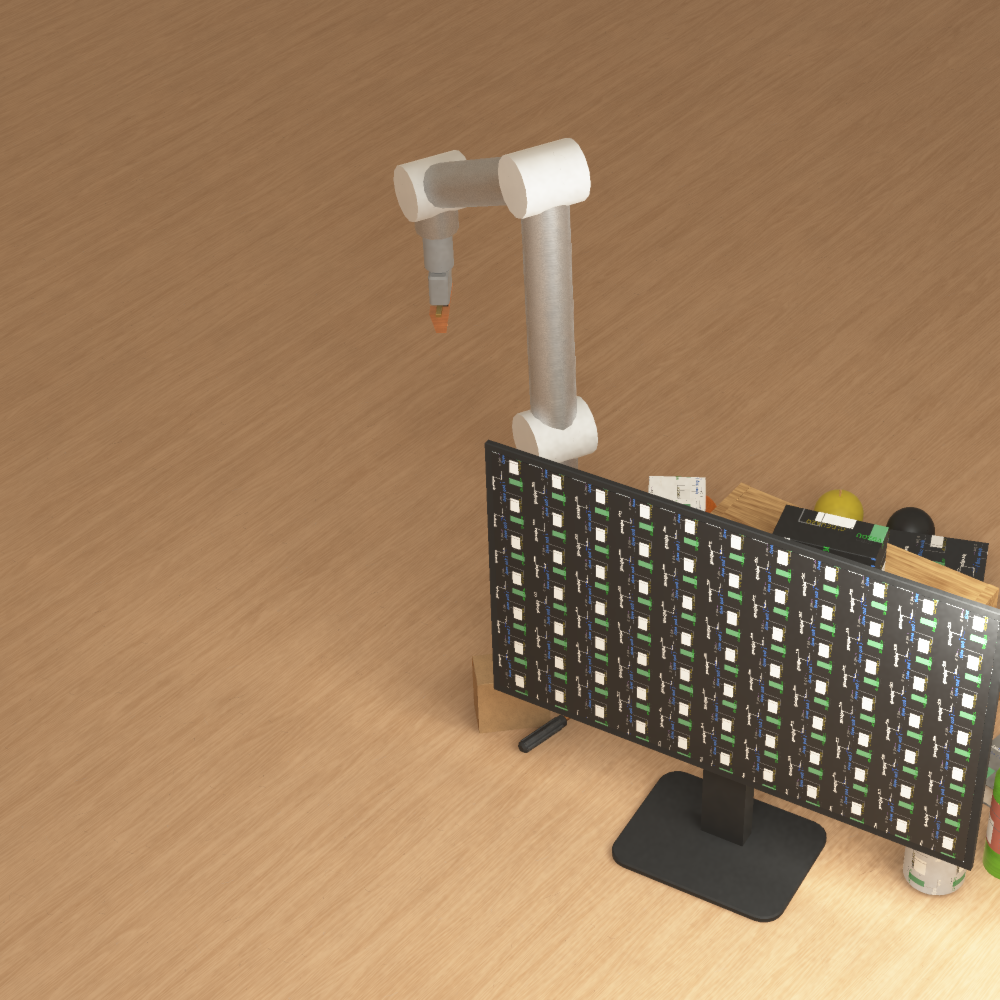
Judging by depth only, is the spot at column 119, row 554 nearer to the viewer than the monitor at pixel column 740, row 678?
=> No.
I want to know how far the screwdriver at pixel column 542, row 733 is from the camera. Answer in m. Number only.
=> 2.90
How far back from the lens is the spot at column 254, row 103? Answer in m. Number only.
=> 4.18
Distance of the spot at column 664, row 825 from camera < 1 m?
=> No.
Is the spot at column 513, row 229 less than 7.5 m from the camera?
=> Yes.
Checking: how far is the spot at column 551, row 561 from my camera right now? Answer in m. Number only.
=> 2.62
